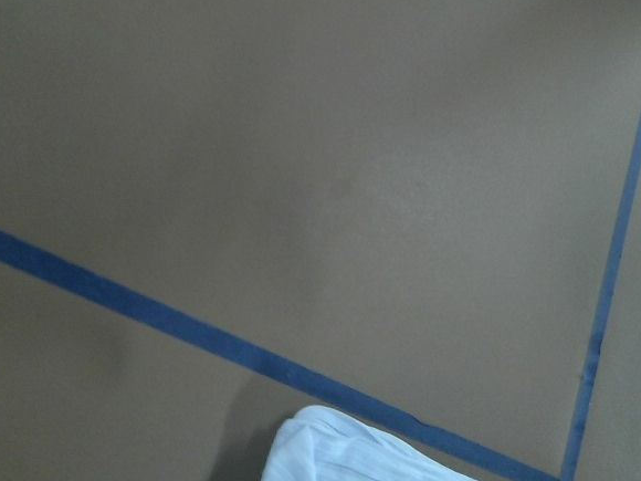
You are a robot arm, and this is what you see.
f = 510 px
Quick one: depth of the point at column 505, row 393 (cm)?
26.0
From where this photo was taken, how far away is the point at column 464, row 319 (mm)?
259
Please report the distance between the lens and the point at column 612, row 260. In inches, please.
12.0
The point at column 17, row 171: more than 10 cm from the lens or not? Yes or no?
Yes
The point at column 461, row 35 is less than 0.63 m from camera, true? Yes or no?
Yes
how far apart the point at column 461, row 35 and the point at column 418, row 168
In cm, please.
8.5
